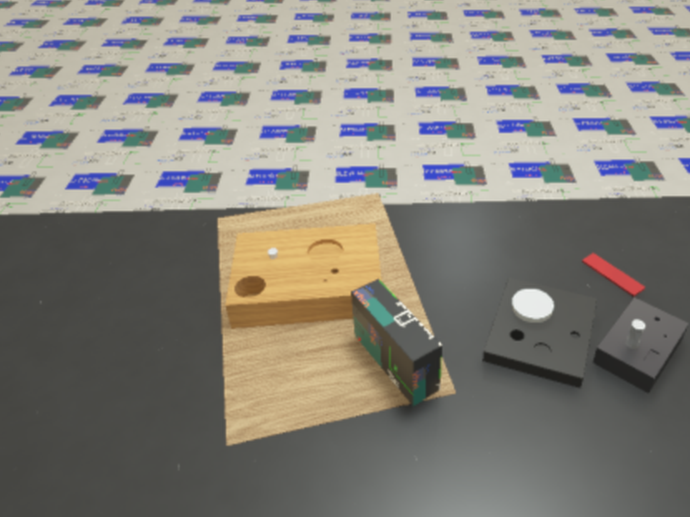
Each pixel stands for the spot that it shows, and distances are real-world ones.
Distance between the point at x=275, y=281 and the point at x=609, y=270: 0.44m
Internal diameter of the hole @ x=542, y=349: 0.02m
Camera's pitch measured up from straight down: 48°
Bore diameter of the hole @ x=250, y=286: 0.04m
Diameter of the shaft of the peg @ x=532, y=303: 0.05m
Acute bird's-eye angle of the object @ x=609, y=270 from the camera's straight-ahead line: 29°
